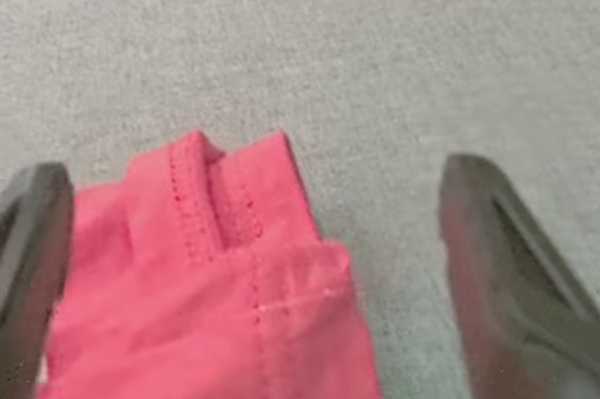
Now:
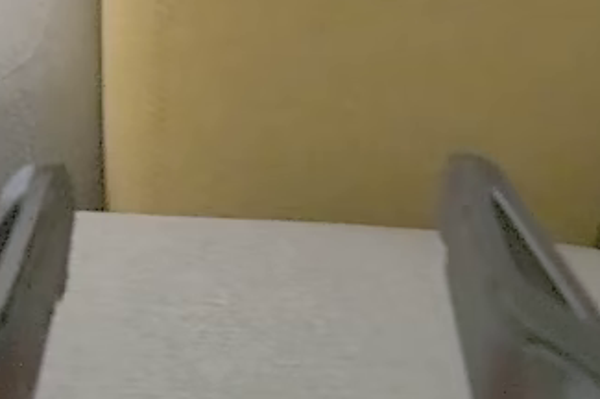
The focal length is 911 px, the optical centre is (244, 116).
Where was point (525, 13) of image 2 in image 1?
out of view
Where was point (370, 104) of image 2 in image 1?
out of view
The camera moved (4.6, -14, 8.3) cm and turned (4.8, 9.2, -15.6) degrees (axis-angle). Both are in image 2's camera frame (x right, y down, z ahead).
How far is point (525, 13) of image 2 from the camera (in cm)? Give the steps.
Match in image 1: out of view, so can't triangulate
Depth by eye ≈ 44.4 cm
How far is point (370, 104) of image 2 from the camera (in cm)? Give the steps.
Match in image 1: out of view, so can't triangulate
Depth by eye ≈ 46.4 cm
